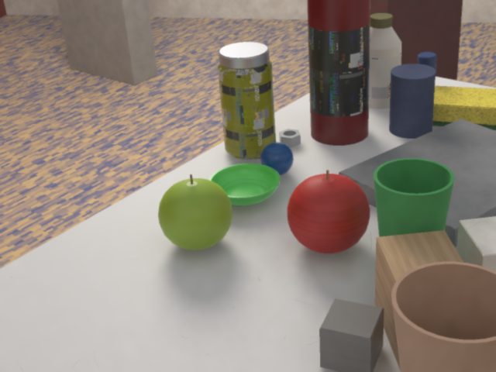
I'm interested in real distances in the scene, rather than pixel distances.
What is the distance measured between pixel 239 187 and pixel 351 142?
17.6 cm

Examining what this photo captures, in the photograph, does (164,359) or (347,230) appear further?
(347,230)

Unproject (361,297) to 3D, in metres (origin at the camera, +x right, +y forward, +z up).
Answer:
(0.103, 0.668, -0.101)

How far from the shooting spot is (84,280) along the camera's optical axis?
71.9 centimetres

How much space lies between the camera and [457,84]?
1102mm

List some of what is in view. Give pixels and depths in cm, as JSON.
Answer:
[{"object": "bowl", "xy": [247, 182], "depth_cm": 86.2}, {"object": "cylinder", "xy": [411, 100], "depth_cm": 92.3}]

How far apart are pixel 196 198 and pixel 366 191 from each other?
0.20 metres

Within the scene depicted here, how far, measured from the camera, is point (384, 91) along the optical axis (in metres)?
1.03

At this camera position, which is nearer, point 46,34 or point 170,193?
point 170,193

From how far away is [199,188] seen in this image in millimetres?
725

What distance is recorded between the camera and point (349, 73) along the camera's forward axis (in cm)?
89.8

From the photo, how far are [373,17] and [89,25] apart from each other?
281.2cm

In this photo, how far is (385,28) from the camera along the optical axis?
99.8 centimetres

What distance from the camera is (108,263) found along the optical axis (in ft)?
2.44

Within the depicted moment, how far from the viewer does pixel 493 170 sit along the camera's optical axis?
32.08 inches

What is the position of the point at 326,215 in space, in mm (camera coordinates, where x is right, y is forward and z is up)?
(73, 688, -27)
